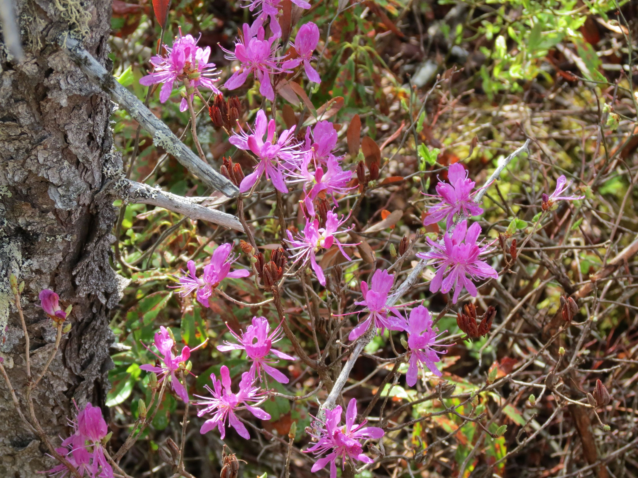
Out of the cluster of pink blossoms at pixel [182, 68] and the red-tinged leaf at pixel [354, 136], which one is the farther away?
The red-tinged leaf.

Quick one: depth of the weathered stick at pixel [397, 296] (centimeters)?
44.4cm.

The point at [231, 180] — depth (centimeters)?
43.4cm.

